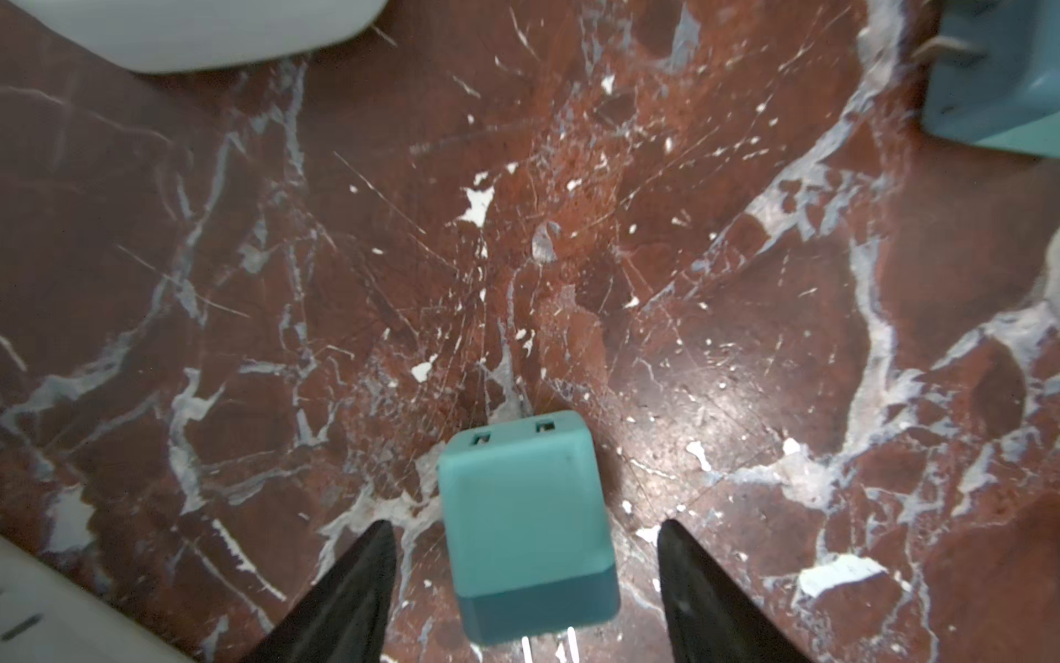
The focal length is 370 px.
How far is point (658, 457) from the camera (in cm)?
11.7
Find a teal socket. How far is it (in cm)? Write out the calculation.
Pixel: (524, 512)
Edge pixels: (447, 543), (606, 512)
Span in the image = sqrt((606 - 447)**2 + (543 - 512)**2) = 162 px
Physical span ~ 4.0 cm
Depth = focal length * physical span / span in the image = 370 * 4.0 / 162 = 9.1 cm
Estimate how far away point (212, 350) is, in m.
0.114
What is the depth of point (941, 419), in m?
0.118
